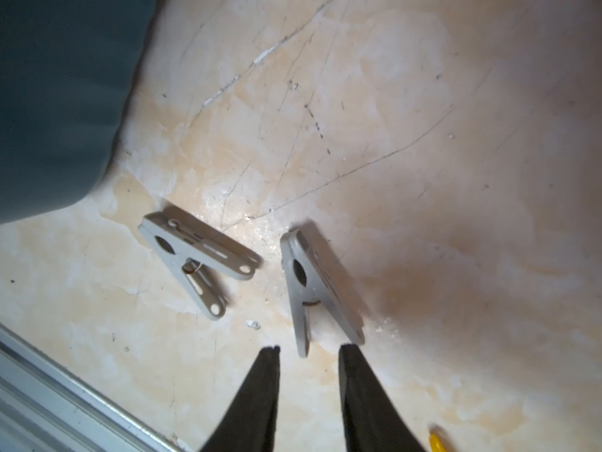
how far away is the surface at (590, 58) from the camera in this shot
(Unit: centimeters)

8.2 cm

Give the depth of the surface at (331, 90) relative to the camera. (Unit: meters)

0.100 m

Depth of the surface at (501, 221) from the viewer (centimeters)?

9.8 cm

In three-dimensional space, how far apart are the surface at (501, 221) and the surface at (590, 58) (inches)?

2.2 in

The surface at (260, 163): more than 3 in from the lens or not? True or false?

true

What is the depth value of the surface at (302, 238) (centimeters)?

11.1 cm

